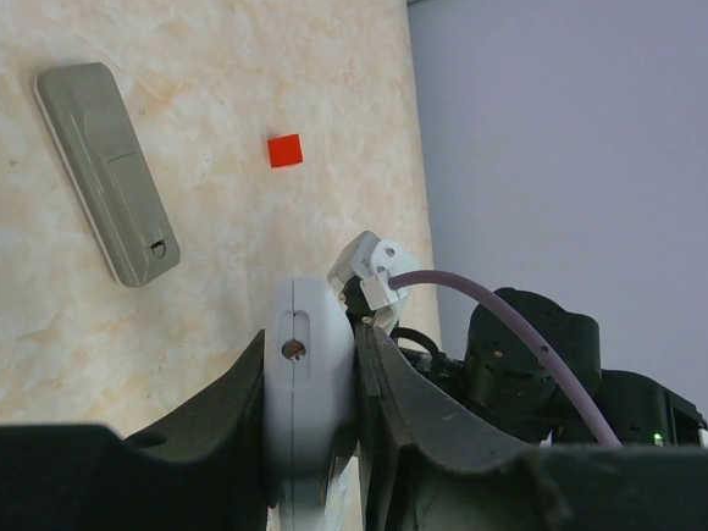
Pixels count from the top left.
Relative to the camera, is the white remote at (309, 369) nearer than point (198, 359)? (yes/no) yes
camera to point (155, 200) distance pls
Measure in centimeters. ~33.0 centimeters
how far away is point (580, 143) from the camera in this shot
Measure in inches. ~31.3 inches
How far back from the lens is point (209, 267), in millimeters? ~395 millimeters
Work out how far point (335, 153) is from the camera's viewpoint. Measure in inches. ~23.1 inches
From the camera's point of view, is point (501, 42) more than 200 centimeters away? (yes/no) no
